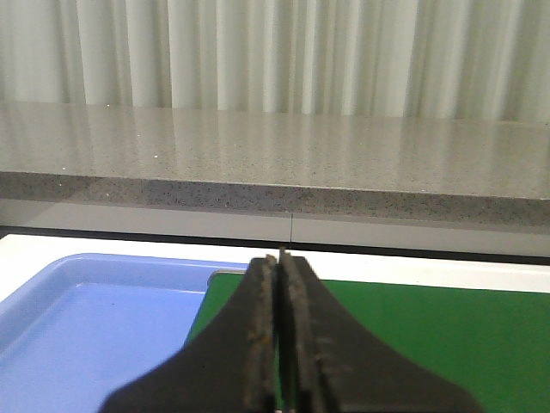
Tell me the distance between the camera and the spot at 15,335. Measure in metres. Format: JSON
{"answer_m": 0.408}

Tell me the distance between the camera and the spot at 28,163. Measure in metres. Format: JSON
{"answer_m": 0.630}

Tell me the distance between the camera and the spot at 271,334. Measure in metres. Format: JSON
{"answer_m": 0.087}

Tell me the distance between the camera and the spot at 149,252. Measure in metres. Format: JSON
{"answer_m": 0.580}

